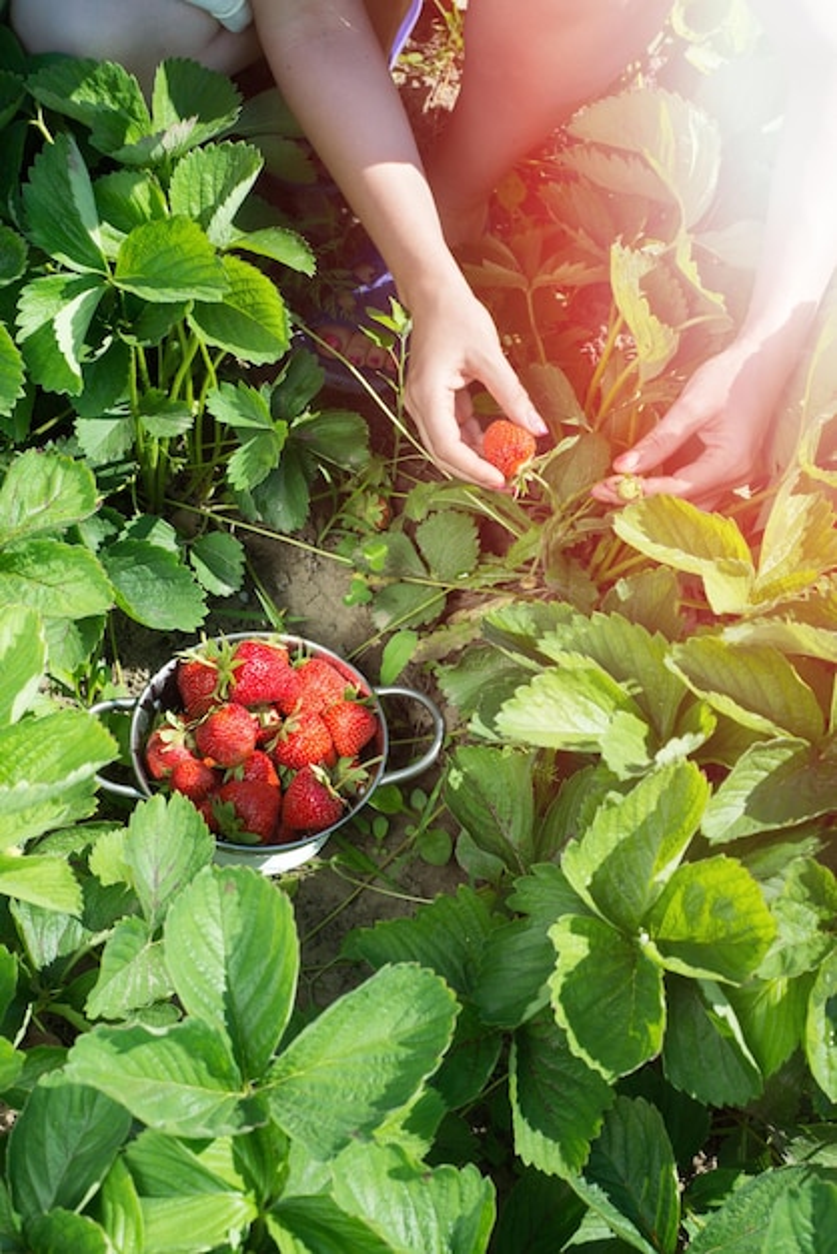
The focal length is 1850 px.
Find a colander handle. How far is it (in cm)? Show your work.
Location: (103, 778)
Endpoints: (115, 698), (123, 796)
Size in the image = sqrt((123 - 115)**2 + (796 - 698)**2) = 98 px
Real size ~ 6.4 cm
Distance from the camera = focal length * real size / size in the image = 1850 * 6.4 / 98 = 120.8 cm
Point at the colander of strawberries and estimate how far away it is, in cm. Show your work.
Location: (267, 742)
Endpoints: (95, 710), (435, 758)
Size in the image = sqrt((435 - 95)**2 + (758 - 710)**2) = 343 px
Real size ~ 22.1 cm
Distance from the camera = focal length * real size / size in the image = 1850 * 22.1 / 343 = 119.2 cm
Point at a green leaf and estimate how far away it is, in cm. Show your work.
Location: (235, 960)
Endpoints: (215, 868), (259, 1076)
Size in the image = sqrt((259 - 215)**2 + (1076 - 868)**2) = 213 px
Real size ~ 9.3 cm
Distance from the camera = focal length * real size / size in the image = 1850 * 9.3 / 213 = 80.8 cm
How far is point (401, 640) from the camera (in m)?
1.27
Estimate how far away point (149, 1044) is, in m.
0.79
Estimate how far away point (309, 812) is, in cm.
117.1
